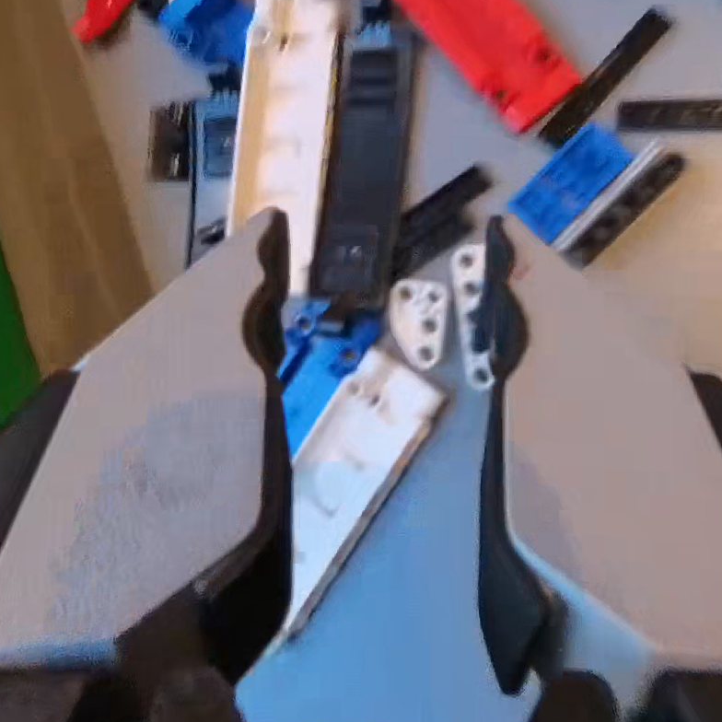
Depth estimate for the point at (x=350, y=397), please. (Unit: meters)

About 0.213 m

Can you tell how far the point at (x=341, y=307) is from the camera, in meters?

About 0.212 m

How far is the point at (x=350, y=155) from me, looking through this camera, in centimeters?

About 21.5 cm

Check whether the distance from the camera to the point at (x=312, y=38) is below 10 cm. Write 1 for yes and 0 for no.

0

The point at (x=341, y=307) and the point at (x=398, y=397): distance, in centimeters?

About 3.0 cm

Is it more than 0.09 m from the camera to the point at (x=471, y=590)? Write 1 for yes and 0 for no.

1

